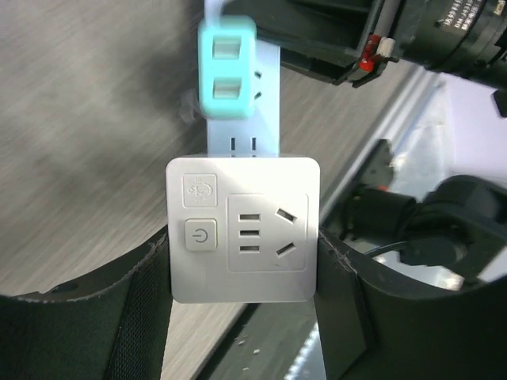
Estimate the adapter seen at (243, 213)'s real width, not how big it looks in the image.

5.7 cm.

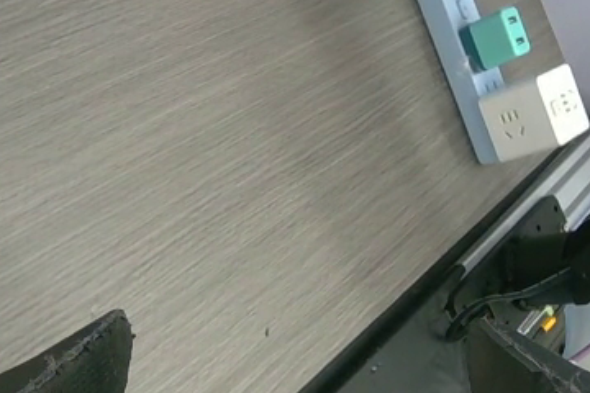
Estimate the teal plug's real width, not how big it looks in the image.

4.9 cm.

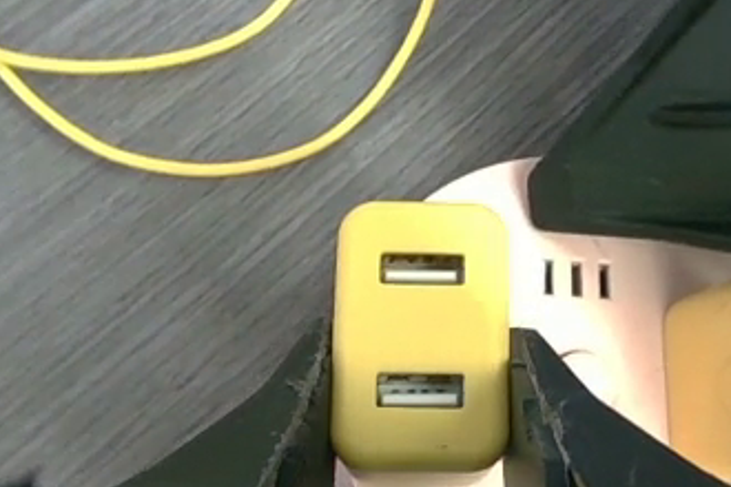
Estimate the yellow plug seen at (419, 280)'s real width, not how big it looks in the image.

2.5 cm.

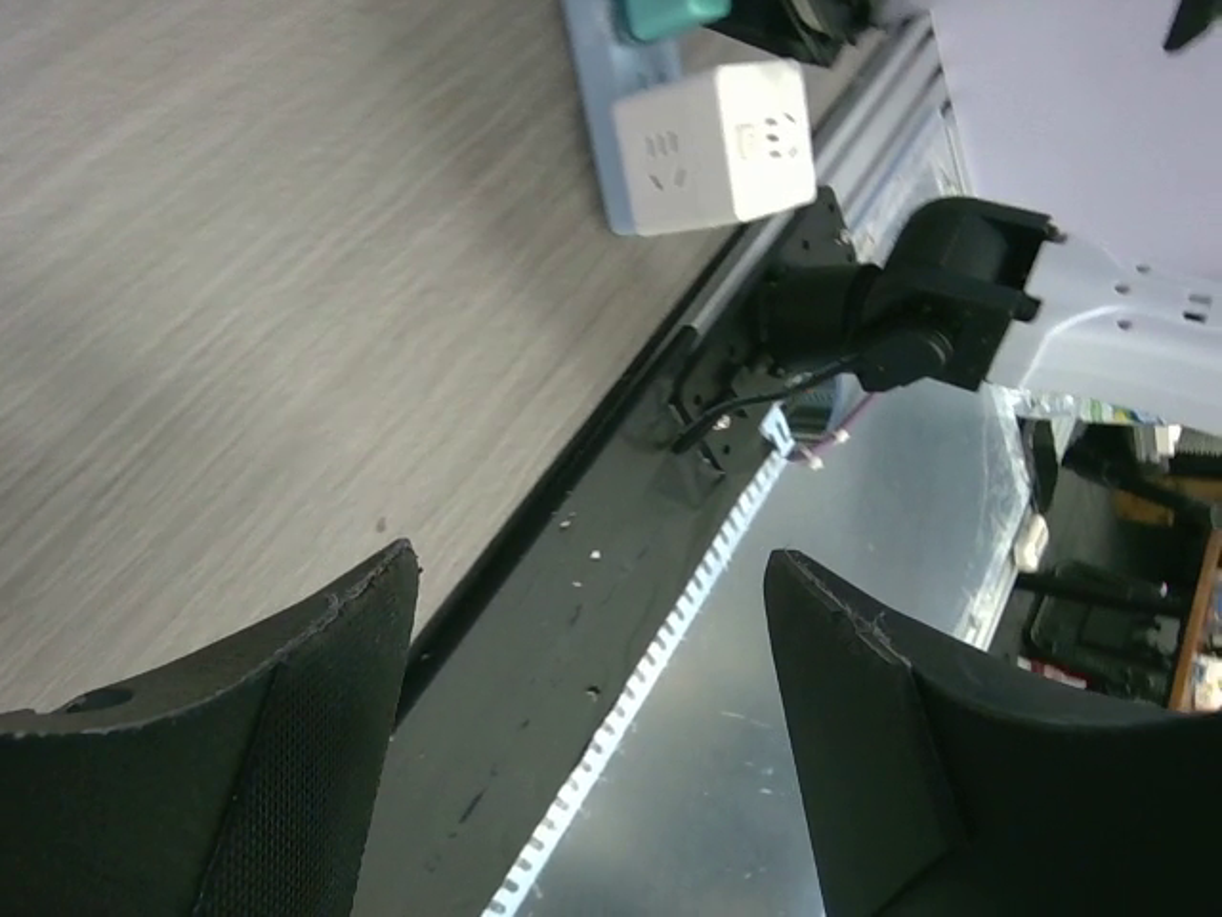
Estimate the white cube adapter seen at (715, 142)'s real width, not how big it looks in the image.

5.6 cm.

